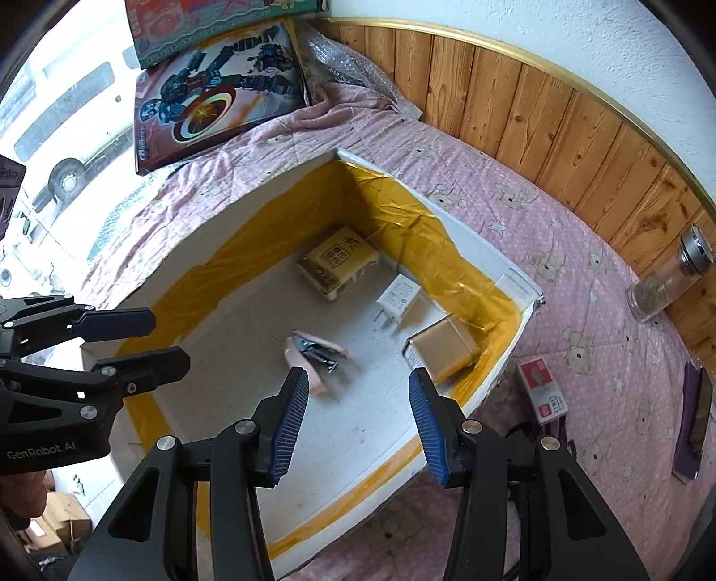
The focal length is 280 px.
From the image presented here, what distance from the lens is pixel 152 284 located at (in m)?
0.178

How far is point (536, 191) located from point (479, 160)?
4.64 inches

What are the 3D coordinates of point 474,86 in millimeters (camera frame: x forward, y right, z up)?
(349, 210, 392)

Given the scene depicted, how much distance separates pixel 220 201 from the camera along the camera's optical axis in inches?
15.21

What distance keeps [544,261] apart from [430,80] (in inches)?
16.17

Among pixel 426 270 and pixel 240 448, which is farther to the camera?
pixel 426 270

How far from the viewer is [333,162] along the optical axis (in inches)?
9.35

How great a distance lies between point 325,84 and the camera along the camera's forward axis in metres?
0.481

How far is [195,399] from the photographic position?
0.790 ft

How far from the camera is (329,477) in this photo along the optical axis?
0.214m

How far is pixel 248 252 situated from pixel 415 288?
0.171 metres

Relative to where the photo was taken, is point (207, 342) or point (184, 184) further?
point (184, 184)

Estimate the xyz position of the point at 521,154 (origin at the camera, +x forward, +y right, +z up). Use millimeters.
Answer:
(381, 296, 269)

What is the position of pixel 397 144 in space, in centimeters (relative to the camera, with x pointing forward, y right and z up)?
(43.6, 7.1, 28.7)

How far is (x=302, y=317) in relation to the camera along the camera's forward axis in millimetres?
284

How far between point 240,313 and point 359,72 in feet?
1.850

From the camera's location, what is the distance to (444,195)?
37.3cm

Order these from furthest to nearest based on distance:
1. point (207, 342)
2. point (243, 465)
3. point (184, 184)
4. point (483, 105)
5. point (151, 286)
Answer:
point (184, 184) > point (483, 105) > point (207, 342) > point (151, 286) > point (243, 465)

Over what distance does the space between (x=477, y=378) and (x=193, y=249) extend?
24.2cm

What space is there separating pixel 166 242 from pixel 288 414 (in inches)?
16.22

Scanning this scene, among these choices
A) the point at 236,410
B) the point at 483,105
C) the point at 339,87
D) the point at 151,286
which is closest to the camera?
the point at 151,286

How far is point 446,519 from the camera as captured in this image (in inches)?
7.41
